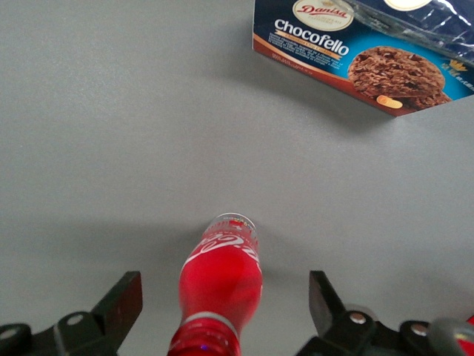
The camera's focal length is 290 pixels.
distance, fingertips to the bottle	0.4 cm
